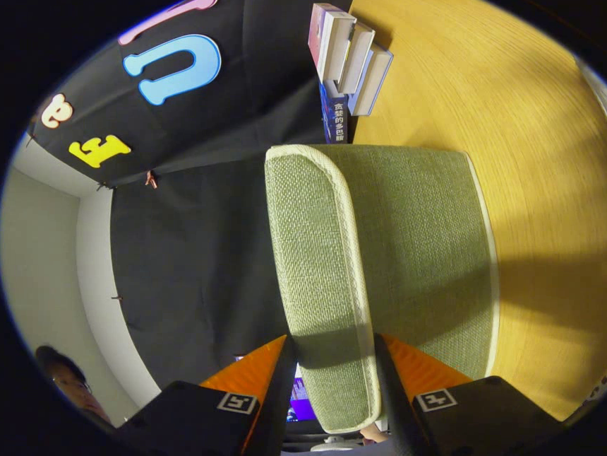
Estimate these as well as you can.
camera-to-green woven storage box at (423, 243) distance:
15.6 centimeters.
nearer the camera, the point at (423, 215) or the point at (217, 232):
The point at (423, 215).
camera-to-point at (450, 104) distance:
17.1 centimeters.
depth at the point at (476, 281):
15.1 centimeters.
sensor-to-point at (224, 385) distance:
8.3 centimeters.
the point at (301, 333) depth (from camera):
14.0 centimeters.
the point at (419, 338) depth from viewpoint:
14.4 centimeters.
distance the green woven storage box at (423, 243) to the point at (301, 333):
11.6 centimeters.
